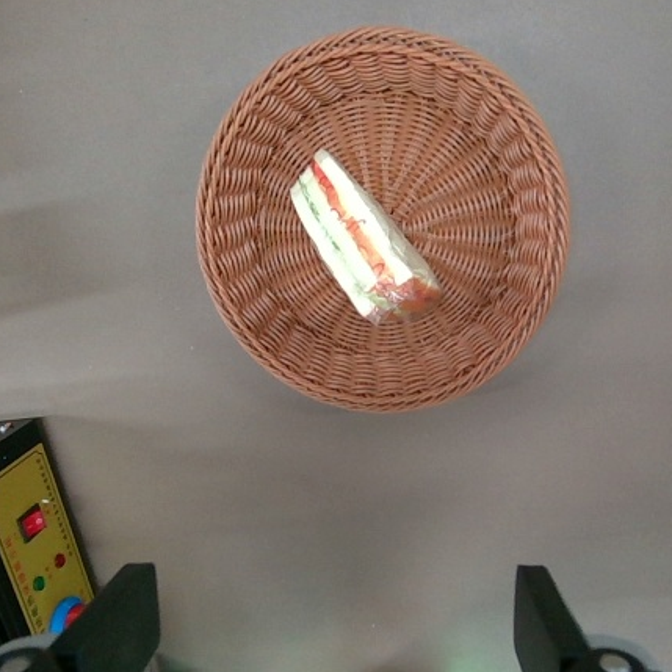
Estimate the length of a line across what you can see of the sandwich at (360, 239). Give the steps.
True size ≈ 5.5 cm
Edge pixels: (326, 267), (386, 218)
Size in pixels = sqrt((386 - 326)^2 + (267 - 218)^2) = 77 px
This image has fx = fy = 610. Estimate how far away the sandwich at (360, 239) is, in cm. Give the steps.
Distance = focal length * true size / size in pixels = 610 * 5.5 / 77 = 43.6 cm
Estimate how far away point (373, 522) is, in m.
0.623
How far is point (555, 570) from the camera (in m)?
0.631
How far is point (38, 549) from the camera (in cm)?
57.6
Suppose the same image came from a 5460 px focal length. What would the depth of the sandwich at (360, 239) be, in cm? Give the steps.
Distance = focal length * true size / size in pixels = 5460 * 5.5 / 77 = 390.0 cm
